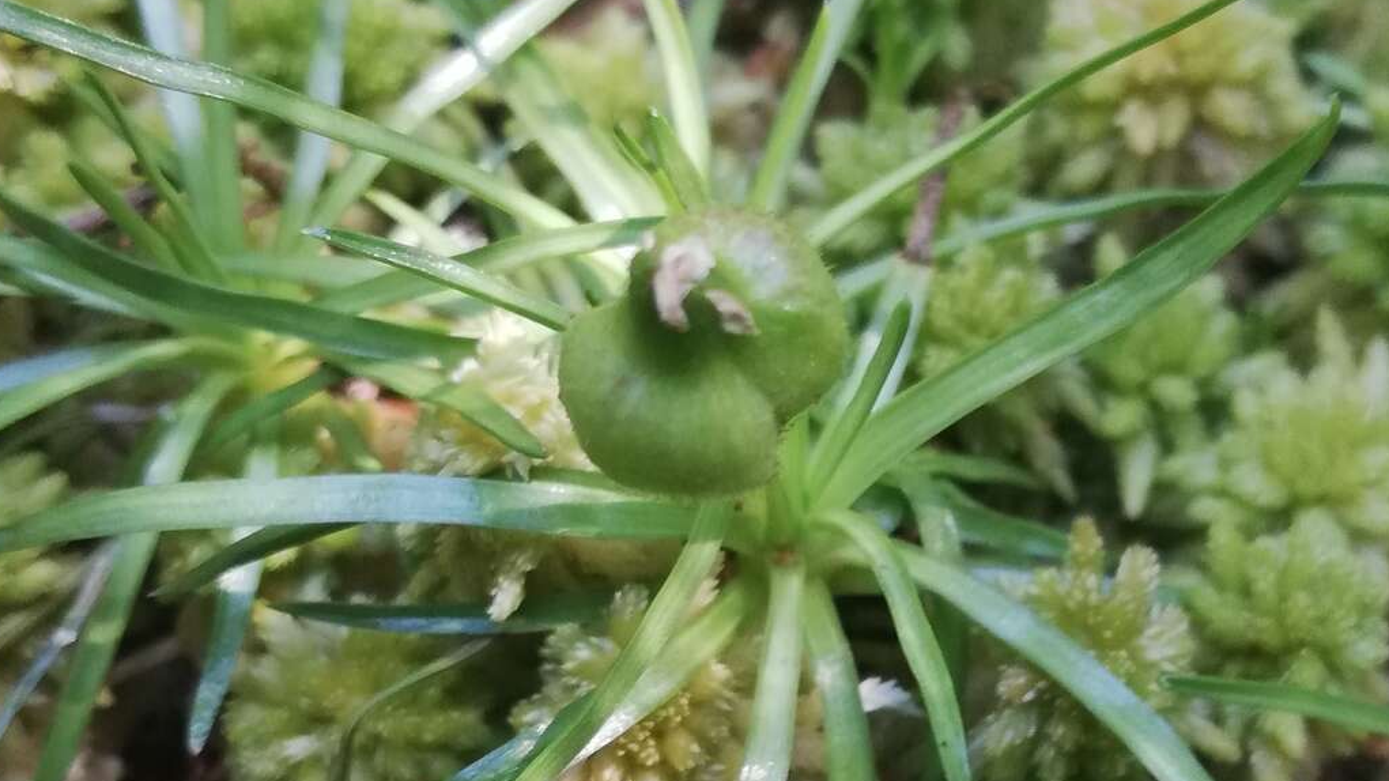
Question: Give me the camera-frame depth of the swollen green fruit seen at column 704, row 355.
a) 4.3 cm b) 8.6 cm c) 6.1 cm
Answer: b)

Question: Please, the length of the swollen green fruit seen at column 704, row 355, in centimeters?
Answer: 1.3 cm

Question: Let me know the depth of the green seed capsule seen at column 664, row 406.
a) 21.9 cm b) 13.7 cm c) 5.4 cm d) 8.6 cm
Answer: d)

